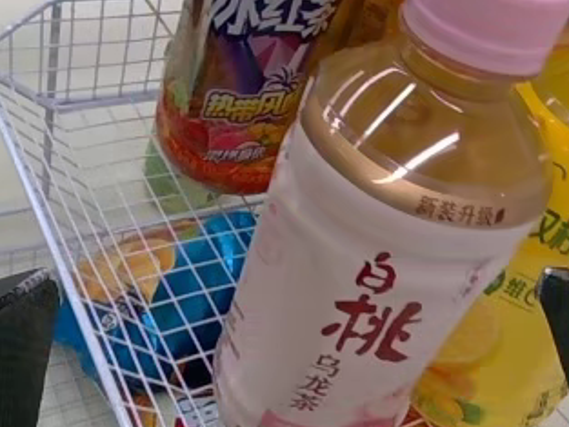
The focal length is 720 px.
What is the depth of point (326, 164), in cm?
15.2
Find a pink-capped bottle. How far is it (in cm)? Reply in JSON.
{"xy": [411, 186], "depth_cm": 14.5}
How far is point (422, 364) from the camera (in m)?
0.182
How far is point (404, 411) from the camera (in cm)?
20.3
